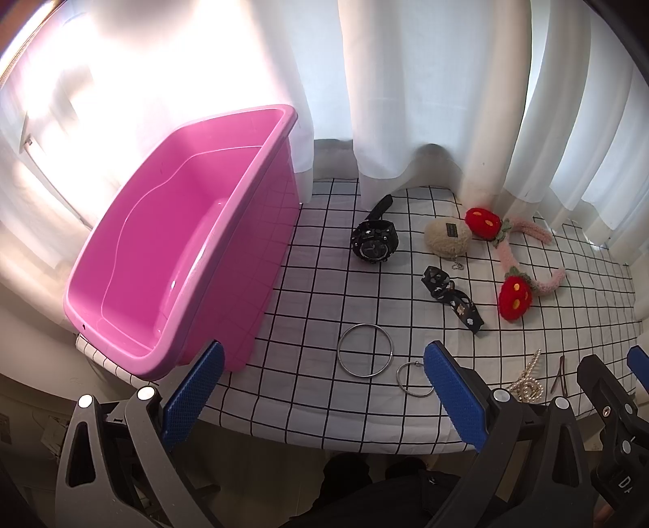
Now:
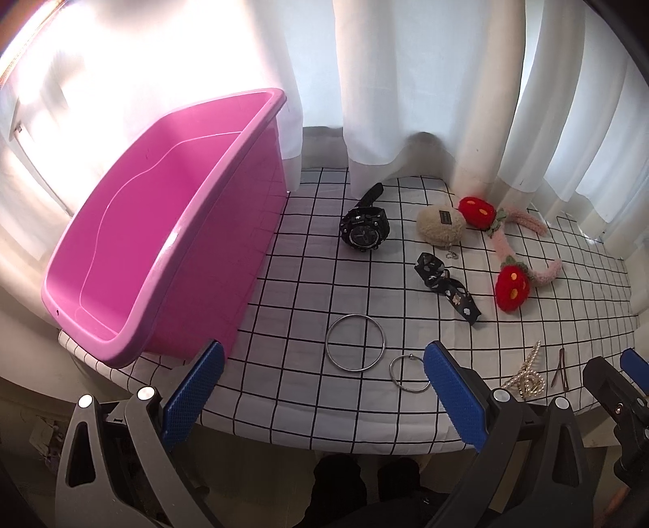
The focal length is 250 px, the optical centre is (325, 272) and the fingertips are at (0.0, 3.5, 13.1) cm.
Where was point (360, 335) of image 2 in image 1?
[369, 343]
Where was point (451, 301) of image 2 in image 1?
[456, 311]
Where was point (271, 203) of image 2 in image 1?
[285, 215]
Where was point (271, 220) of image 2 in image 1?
[286, 232]
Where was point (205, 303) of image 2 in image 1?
[226, 317]
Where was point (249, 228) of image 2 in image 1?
[265, 240]
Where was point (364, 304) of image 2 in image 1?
[373, 314]
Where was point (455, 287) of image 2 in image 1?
[459, 298]
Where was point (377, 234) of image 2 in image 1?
[386, 248]
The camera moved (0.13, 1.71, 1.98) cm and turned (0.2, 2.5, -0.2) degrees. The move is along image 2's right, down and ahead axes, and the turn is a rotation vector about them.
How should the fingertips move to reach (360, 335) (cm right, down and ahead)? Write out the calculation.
In image 1: (369, 343)
Lens distortion: small
Corrected for the turn = (369, 343) rotated by (-0.2, -2.5, 0.2) degrees = (358, 344)
Disparity in y = 344 - 335 = 9 px, too small to triangulate
Estimated depth ~ 29.2 cm
Right of the camera ~ 4.2 cm
Down from the camera ~ 7.6 cm
From the fingertips = (right, down, depth) - fingertips = (4.2, 7.6, 29.2) - (0.0, 3.5, 13.1) = (4.2, 4.1, 16.1) cm
Between the fingers? no
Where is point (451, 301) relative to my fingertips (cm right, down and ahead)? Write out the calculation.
In image 1: (456, 311)
Lens distortion: too large to triangulate
Estimated depth ~ 29.3 cm
Right of the camera ~ 16.4 cm
Down from the camera ~ 3.7 cm
From the fingertips = (right, down, depth) - fingertips = (16.4, 3.7, 29.3) - (0.0, 3.5, 13.1) = (16.4, 0.2, 16.2) cm
Between the fingers? no
